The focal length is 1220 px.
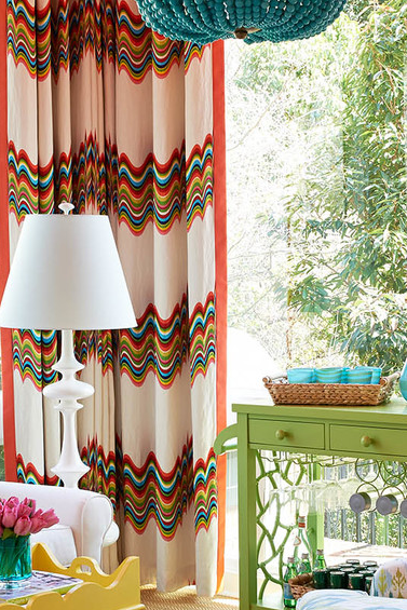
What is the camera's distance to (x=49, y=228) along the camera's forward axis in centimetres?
413

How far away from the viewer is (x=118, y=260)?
4247 millimetres

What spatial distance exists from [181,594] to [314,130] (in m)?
1.91

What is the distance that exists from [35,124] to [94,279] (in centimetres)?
87

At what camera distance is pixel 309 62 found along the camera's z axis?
15.4 feet

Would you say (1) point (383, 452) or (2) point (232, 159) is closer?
(1) point (383, 452)

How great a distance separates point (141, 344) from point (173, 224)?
508 mm

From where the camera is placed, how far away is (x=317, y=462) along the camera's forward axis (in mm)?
4244

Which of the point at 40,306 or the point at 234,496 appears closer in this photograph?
the point at 40,306

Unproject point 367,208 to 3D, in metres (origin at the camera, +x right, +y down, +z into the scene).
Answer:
(0.61, -0.36, 4.54)

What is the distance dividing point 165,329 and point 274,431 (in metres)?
0.88

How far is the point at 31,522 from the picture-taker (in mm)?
3108

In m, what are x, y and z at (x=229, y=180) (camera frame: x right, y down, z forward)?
(0.10, -0.50, 4.95)

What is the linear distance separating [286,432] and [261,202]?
3.68 ft

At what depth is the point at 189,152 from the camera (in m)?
4.78

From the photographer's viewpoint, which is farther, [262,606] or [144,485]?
[144,485]

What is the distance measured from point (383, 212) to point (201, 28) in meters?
1.93

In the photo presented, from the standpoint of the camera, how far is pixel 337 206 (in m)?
4.63

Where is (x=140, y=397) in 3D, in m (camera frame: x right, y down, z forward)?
(-0.25, 0.38, 4.99)

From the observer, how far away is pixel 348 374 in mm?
4089

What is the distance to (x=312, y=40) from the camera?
469 centimetres
